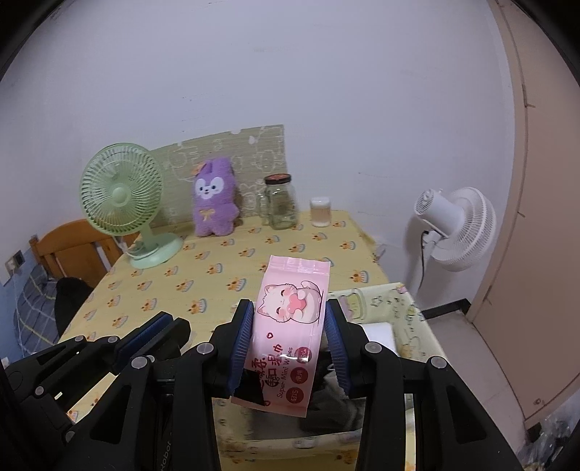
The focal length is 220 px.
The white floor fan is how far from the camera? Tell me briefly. The distance between the lens and the white floor fan is 528 millimetres.
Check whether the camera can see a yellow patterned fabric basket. yep
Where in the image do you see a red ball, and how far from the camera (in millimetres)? I can't see the red ball here.
